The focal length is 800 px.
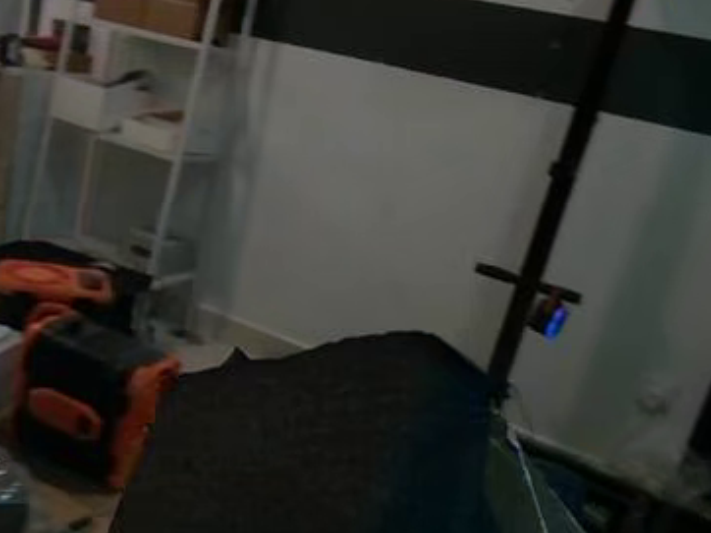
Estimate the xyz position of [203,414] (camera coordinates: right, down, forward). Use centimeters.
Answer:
(-1.5, 1.4, 7.5)

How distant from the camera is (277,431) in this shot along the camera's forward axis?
70 millimetres

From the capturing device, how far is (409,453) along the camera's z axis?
6.4 centimetres

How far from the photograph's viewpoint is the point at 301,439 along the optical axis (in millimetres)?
68

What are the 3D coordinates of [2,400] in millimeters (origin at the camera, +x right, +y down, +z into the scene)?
(-233, 88, 506)

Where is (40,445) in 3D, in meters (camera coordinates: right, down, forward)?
(-0.199, 0.113, 0.484)

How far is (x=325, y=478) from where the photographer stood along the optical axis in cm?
6.4

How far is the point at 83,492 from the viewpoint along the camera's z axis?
465 mm

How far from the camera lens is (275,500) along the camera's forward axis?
0.064 metres

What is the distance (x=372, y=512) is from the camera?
2.38 inches

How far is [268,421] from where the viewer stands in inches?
2.79

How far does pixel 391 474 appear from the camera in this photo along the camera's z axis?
0.062 m
